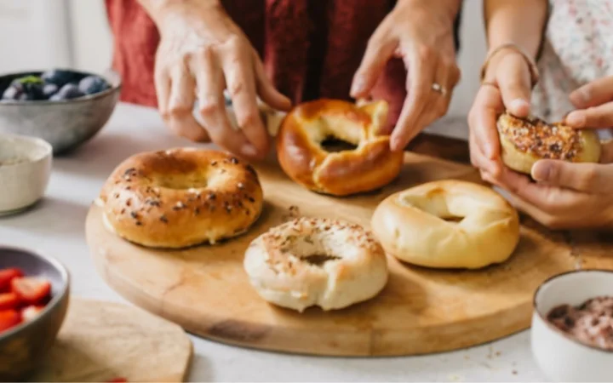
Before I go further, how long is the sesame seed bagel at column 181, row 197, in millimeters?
approximately 110 millimeters
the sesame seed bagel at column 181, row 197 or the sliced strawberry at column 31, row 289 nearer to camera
the sliced strawberry
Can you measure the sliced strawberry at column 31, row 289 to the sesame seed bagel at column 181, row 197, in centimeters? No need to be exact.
approximately 15 centimeters
